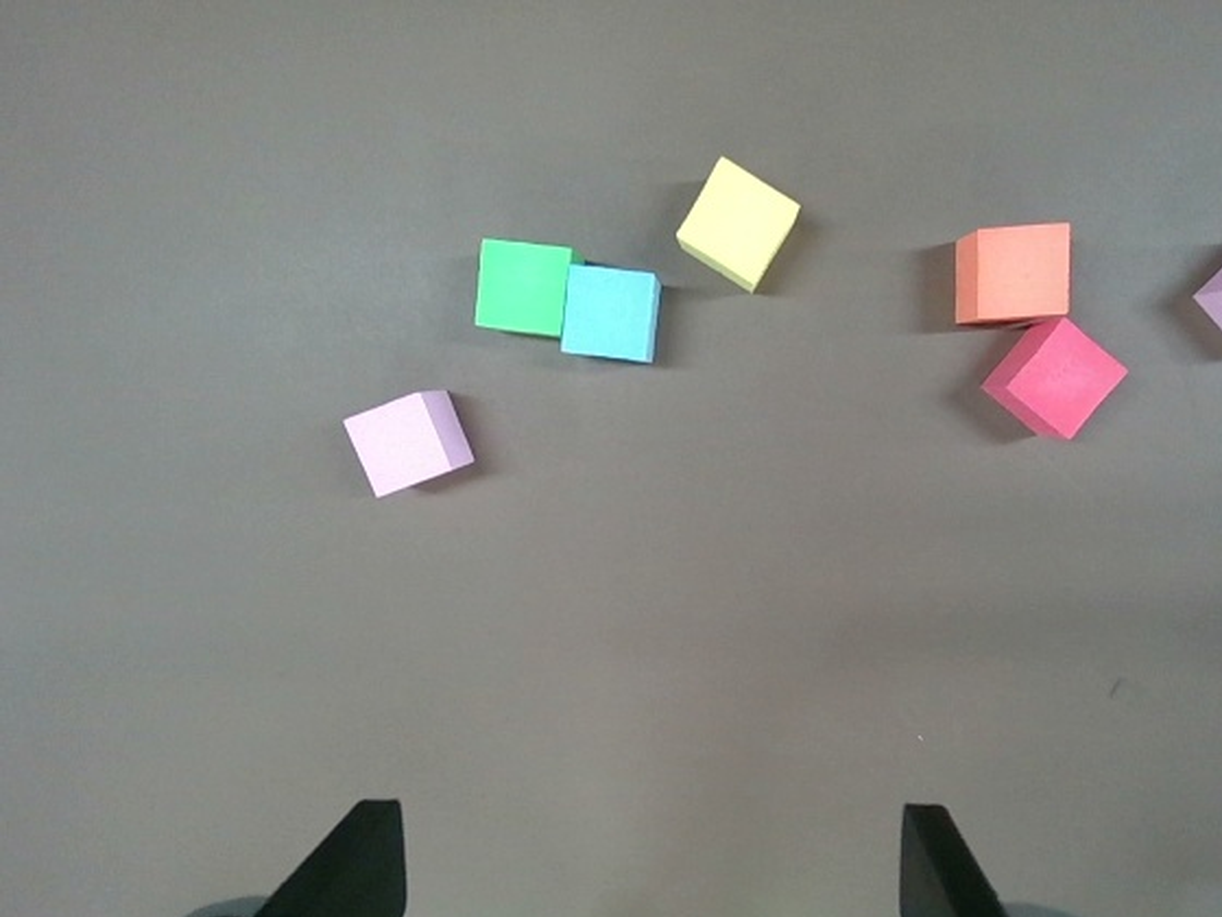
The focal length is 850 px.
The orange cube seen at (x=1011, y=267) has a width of 0.07 m.
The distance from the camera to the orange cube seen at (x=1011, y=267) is 0.57 m.
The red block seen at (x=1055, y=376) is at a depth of 0.58 m.
